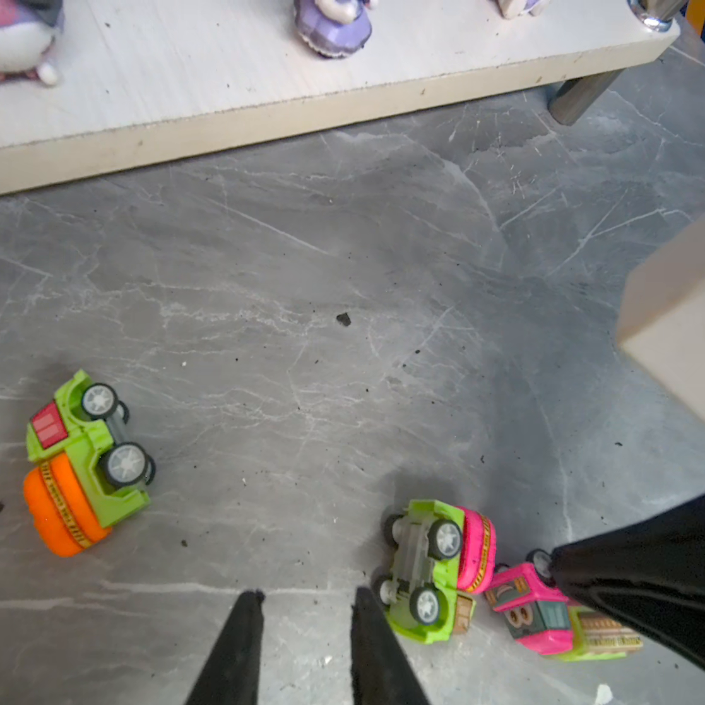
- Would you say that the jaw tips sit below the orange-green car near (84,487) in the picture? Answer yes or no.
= yes
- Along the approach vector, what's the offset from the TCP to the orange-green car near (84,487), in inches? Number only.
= 1.8
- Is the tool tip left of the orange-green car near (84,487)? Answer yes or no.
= no
